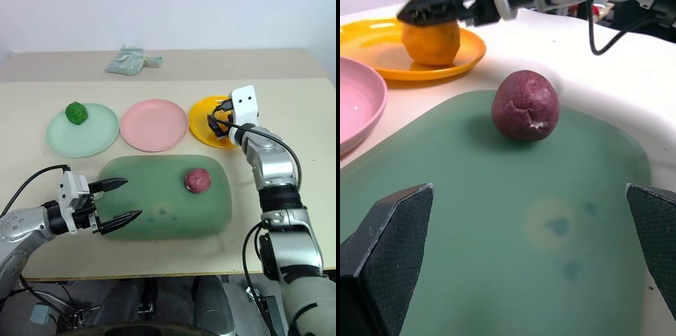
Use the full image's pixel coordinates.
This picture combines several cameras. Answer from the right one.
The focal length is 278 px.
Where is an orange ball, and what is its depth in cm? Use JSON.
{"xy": [431, 42], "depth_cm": 31.9}
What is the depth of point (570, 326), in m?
0.138
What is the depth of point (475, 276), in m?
0.152
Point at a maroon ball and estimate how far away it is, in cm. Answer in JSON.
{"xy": [525, 105], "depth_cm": 21.8}
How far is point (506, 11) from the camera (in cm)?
27.1
